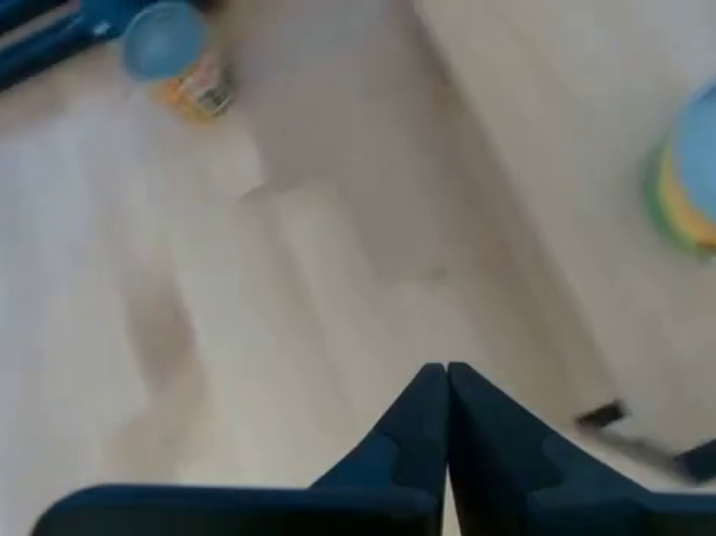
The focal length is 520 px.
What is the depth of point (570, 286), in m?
0.207
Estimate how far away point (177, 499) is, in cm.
3.5
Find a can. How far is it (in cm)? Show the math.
Position in the image: (172, 53)
Endpoints: (153, 90), (211, 32)
Apparent size = sqrt((211 - 153)^2 + (90 - 32)^2) = 82 px
Physical size ≈ 5.9 cm
Depth = focal length * physical size / apparent size = 520 * 5.9 / 82 = 37.4 cm
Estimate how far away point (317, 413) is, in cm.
36.2
